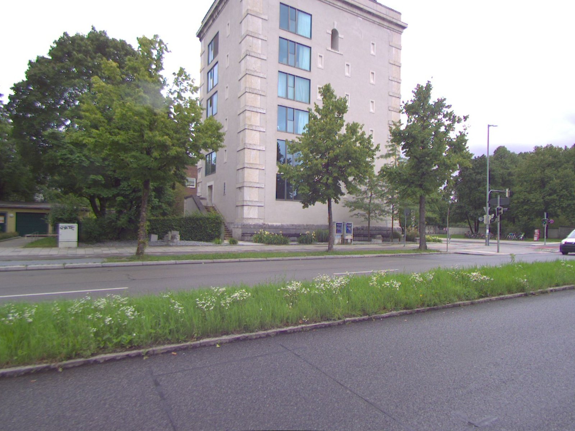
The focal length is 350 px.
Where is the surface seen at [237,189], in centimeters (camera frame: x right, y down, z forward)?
(-419, -207, 2941)

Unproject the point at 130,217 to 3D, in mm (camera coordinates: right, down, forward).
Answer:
(-8964, 80, 20085)

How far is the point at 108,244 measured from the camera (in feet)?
60.2

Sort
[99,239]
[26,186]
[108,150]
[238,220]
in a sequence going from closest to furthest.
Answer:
1. [108,150]
2. [99,239]
3. [238,220]
4. [26,186]

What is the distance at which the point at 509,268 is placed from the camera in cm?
841

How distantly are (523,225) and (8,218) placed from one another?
70217 mm

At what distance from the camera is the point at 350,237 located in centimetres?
2722

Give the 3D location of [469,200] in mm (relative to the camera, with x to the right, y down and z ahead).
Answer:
(31014, -2398, 60530)

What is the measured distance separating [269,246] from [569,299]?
15.0 metres

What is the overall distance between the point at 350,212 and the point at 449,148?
11997 mm

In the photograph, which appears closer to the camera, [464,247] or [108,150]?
[108,150]

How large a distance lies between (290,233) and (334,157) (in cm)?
1116

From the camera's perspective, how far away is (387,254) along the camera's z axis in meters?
19.2

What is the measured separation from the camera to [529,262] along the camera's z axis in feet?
32.0

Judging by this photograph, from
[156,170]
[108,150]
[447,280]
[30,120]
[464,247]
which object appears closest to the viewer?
[447,280]

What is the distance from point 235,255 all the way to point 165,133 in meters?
6.12

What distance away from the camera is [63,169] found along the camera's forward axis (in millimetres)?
24694

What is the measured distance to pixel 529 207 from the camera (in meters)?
55.5

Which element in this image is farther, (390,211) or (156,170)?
(390,211)

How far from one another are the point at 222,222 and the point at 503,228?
5477 centimetres

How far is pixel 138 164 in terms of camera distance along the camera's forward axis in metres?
14.0

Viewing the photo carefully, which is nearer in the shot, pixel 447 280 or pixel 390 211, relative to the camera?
pixel 447 280

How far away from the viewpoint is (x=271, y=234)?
24.7 meters
